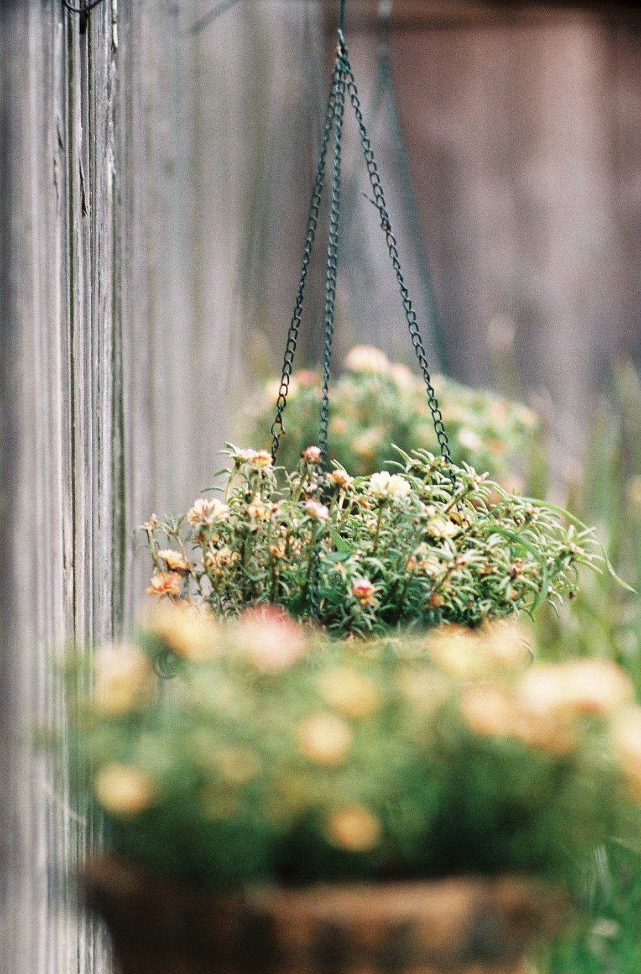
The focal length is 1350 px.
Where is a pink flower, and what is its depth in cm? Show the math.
Location: (270, 638)
Edge pixels: (245, 612), (293, 663)
Apparent span = √((293 - 245)² + (663 - 612)²) = 70 px
Physical span ≈ 3.7 cm
Distance = focal length × physical span / apparent span = 1350 × 3.7 / 70 = 71.4 cm
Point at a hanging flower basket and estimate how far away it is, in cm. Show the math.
Location: (368, 548)
Edge pixels: (146, 540), (598, 551)
Apparent span = √((598 - 146)² + (551 - 540)²) = 452 px
Physical span ≈ 31.8 cm
Distance = focal length × physical span / apparent span = 1350 × 31.8 / 452 = 95.0 cm
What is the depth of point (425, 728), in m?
0.683
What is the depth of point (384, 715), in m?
0.694
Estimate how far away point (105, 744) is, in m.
0.692
